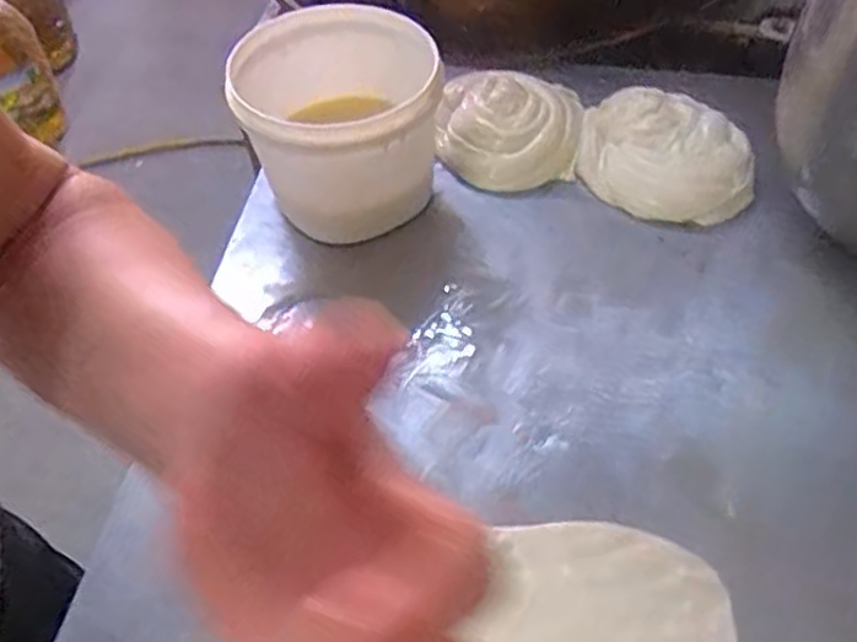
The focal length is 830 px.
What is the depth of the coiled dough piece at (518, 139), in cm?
87.3
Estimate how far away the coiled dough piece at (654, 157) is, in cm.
86.2
